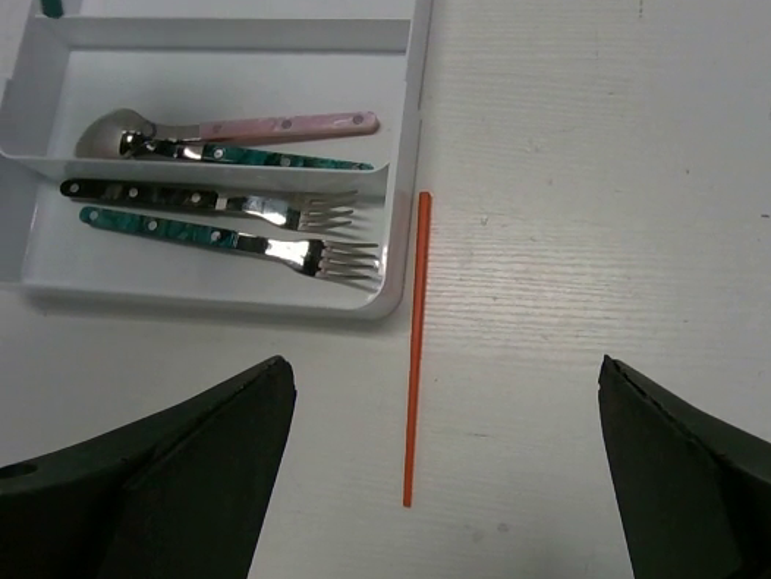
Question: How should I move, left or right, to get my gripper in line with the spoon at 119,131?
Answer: Left

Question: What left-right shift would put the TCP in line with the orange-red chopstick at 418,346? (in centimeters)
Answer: Left 2.5 cm

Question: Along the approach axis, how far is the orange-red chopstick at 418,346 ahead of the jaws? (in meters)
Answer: 0.118 m

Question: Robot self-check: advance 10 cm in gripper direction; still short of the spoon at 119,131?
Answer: Yes

